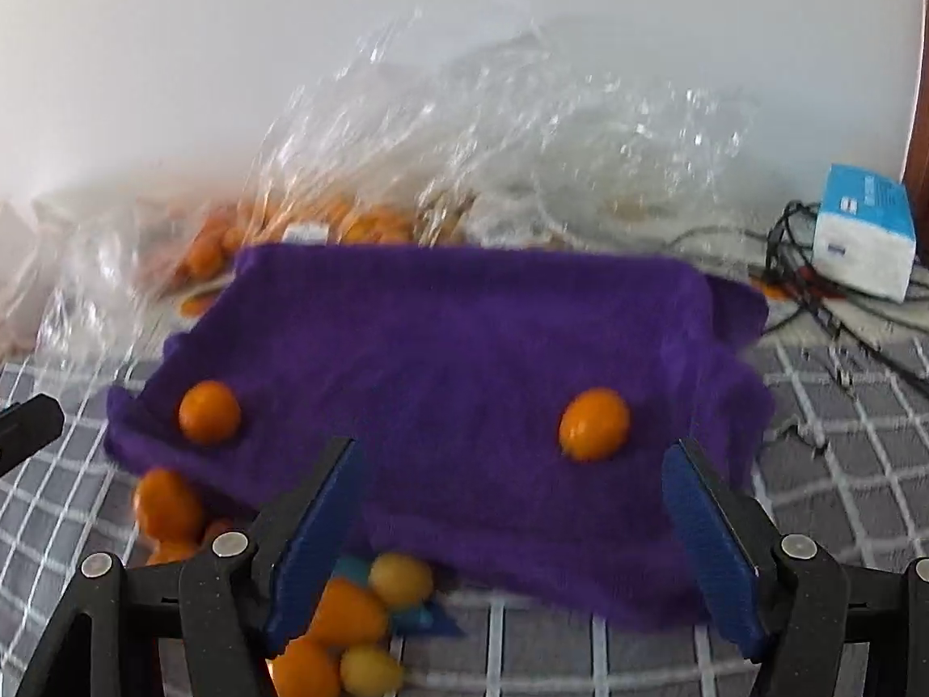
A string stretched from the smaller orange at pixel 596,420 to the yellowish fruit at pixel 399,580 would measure 0.12 meters.
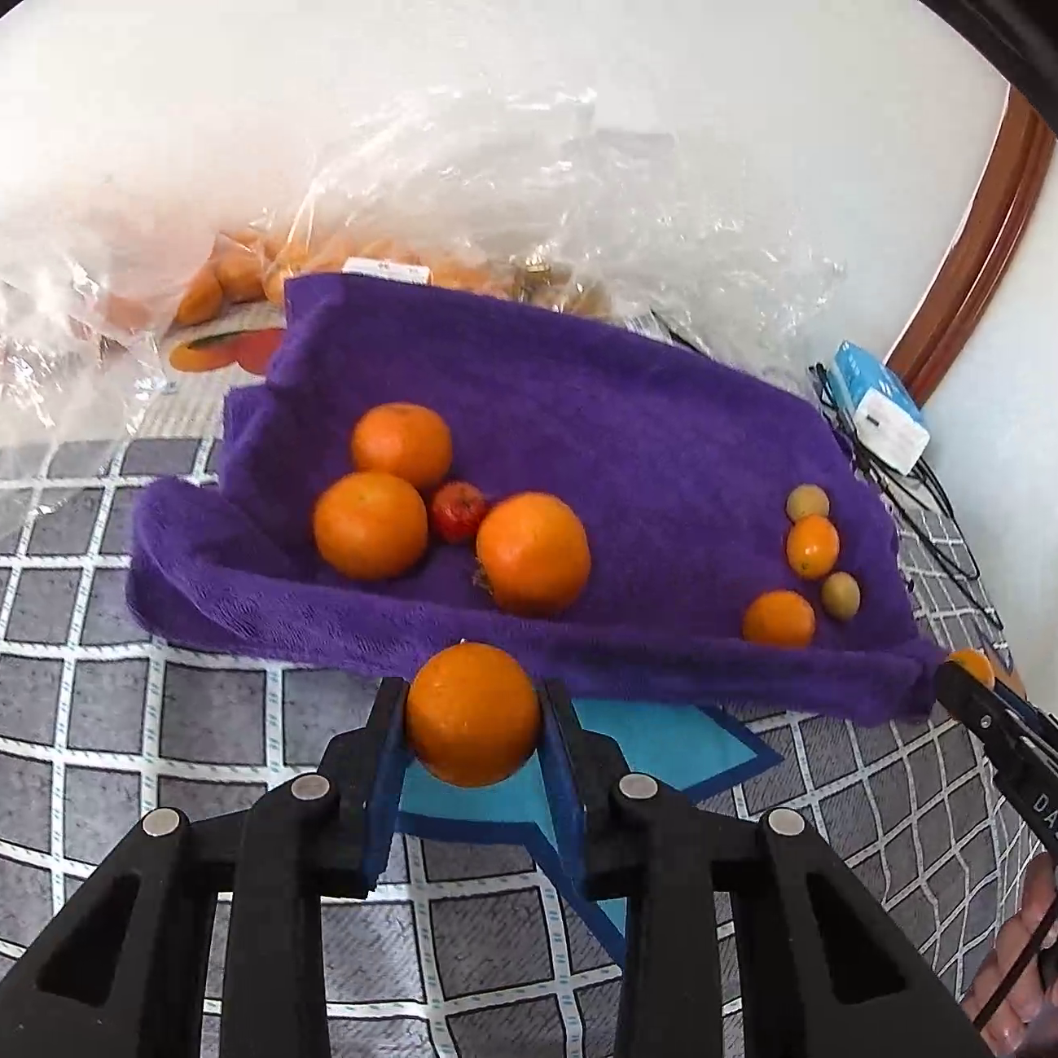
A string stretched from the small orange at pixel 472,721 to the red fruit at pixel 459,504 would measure 0.10 meters.
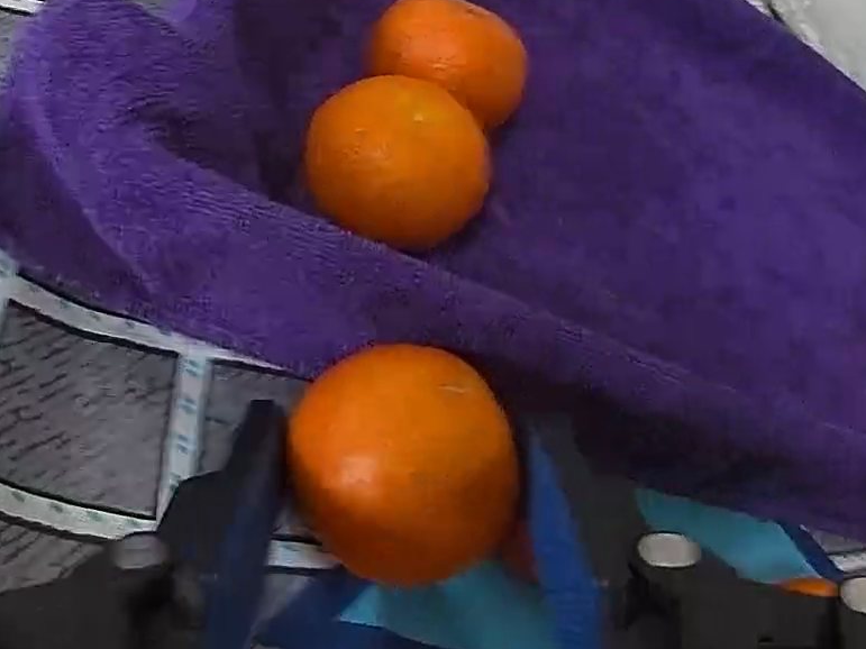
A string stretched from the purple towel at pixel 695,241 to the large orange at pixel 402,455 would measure 0.14 meters.
